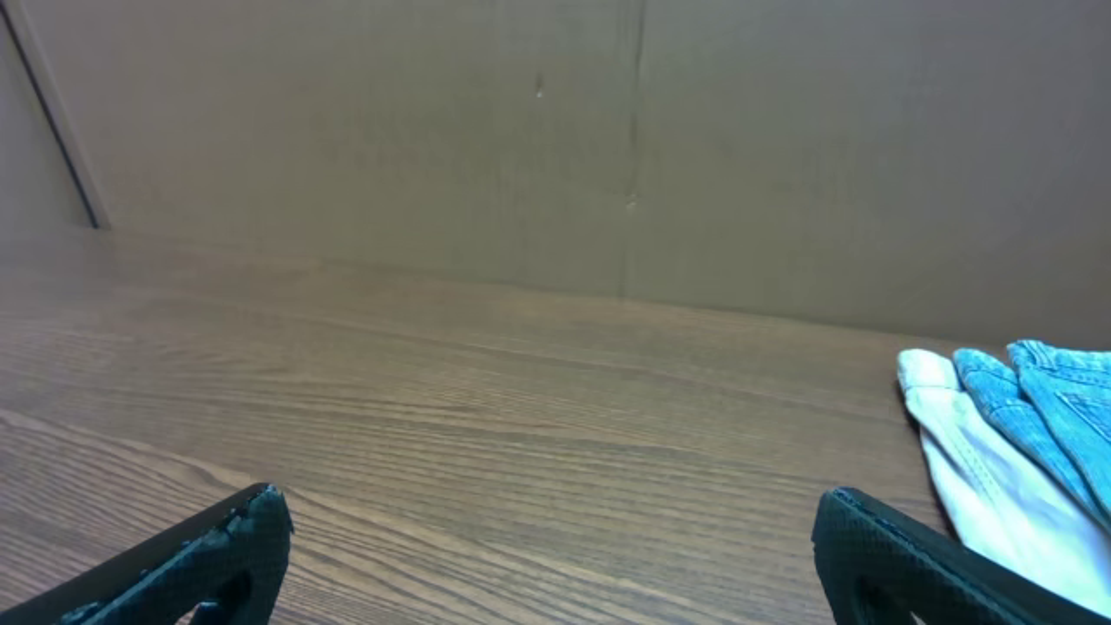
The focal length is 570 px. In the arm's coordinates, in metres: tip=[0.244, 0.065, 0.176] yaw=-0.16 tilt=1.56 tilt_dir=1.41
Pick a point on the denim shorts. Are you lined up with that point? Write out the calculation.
Denim shorts: pixel (1063, 391)
Going straight down, the gripper lands: below the picture
Error right in the picture: about 0.327 m
Error up in the picture: about 0.233 m
Picture right, in the arm's axes = (cos(yaw), sin(yaw)) = (cos(-0.16), sin(-0.16)) = (0.987, -0.159)
Picture up, in the arm's axes = (-sin(yaw), cos(yaw)) = (0.159, 0.987)
Move = error right * picture right + error up * picture up = 0.327 * (0.987, -0.159) + 0.233 * (0.159, 0.987) = (0.360, 0.178) m
Goal = tip + move = (0.244, 0.065) + (0.360, 0.178) = (0.604, 0.243) m
Distance to move = sqrt(0.360^2 + 0.178^2) = 0.402 m
Lined up (within 0.02 m)? 0.402 >= 0.02, so no
